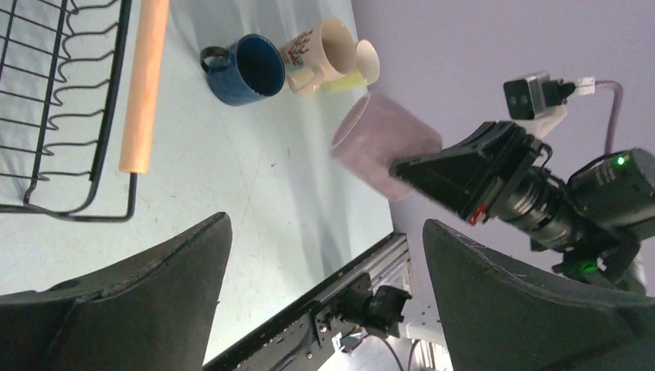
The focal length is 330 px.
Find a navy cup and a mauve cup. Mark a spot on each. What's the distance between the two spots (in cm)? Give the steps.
Navy cup: pixel (249, 88), depth ≈ 46.3 cm
Mauve cup: pixel (383, 135), depth ≈ 30.9 cm
Offset in the image plane ≈ 18.6 cm
Depth offset = 46.3 − 30.9 = 15.4 cm
Distance = √(offset in the image plane² + depth offset²) = √(18.6² + 15.4²) = 24.1 cm
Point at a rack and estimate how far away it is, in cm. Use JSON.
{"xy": [49, 110], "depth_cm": 34.2}
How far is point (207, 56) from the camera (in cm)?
43.6
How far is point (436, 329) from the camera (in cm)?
56.5
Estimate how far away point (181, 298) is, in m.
0.100
